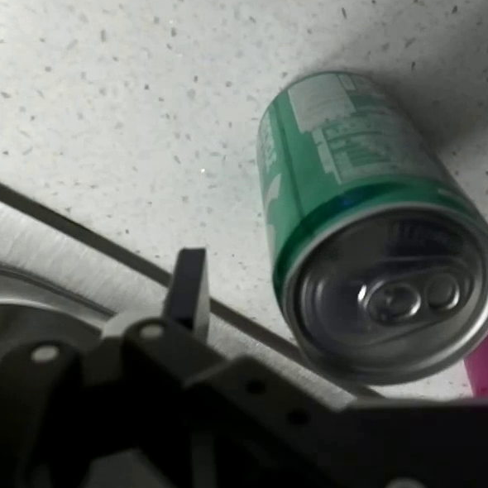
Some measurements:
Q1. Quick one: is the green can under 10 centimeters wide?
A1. Yes

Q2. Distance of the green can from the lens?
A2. Around 14.1 centimeters.

